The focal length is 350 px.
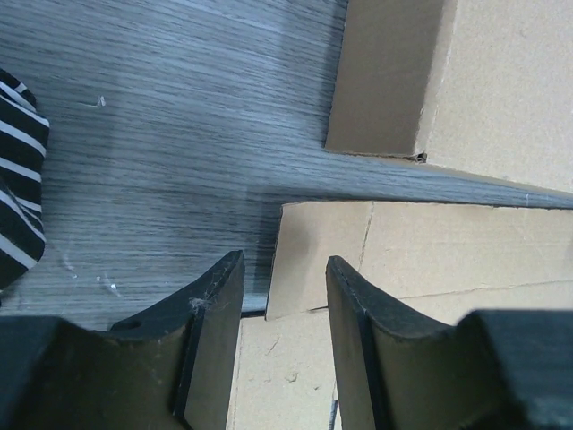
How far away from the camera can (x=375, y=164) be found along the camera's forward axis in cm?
18.4

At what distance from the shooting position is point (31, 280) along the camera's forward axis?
0.424 ft

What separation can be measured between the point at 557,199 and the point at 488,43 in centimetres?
20.1

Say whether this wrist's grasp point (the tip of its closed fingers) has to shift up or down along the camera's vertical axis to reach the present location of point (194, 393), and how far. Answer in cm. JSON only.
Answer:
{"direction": "down", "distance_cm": 2.1}

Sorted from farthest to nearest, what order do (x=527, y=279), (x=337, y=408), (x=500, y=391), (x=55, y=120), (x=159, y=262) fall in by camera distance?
(x=527, y=279) → (x=337, y=408) → (x=159, y=262) → (x=55, y=120) → (x=500, y=391)

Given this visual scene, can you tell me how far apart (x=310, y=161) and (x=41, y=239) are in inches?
4.41

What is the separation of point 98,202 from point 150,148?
0.029 metres

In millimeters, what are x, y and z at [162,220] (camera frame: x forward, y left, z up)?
(145, 51, -2)

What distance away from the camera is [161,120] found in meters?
0.137

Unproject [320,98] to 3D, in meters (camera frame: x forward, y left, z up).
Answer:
(0.163, -0.016, 0.055)

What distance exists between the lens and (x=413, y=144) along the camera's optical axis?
0.116 meters

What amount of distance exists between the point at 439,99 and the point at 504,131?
0.037m

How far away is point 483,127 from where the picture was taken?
126 millimetres

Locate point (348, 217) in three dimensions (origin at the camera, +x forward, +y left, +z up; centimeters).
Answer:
(18.2, -3.2, 0.0)

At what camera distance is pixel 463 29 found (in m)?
0.113

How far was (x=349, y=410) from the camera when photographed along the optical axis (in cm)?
9.4

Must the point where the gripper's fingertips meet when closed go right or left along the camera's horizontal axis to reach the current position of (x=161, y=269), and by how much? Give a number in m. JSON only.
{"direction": "left", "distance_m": 0.051}

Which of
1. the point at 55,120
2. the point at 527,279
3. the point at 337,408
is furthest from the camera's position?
the point at 527,279

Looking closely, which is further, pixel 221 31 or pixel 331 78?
pixel 331 78

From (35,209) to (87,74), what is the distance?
0.165ft

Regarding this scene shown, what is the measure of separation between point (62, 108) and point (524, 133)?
173 millimetres

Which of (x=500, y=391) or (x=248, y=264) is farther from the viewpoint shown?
(x=248, y=264)

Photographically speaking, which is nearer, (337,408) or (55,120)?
(55,120)

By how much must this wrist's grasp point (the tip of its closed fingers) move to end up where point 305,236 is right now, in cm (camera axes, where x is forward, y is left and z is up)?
(2.4, -1.1, 0.7)

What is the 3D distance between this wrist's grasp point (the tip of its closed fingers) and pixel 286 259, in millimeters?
22

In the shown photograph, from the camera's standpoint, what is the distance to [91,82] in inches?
4.90

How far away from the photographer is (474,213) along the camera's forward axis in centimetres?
22.2
